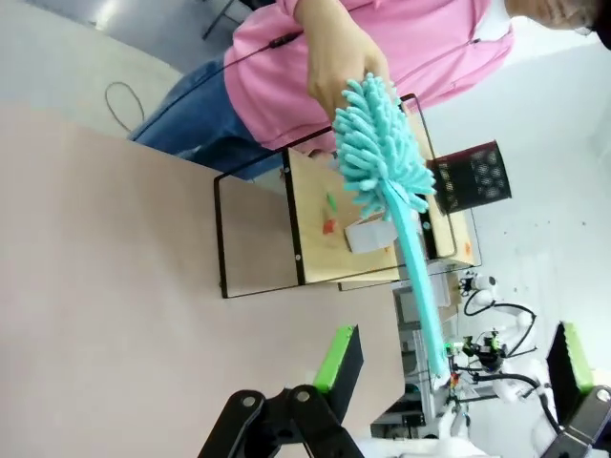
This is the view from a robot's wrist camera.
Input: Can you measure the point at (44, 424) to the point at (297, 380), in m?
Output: 0.566 metres
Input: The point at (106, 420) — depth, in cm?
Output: 34.6 centimetres
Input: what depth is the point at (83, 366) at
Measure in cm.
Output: 34.2 centimetres
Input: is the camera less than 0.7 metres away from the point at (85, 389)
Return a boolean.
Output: true
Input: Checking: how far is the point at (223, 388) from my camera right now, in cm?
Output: 57.8 centimetres
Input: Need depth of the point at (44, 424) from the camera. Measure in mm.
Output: 257 millimetres
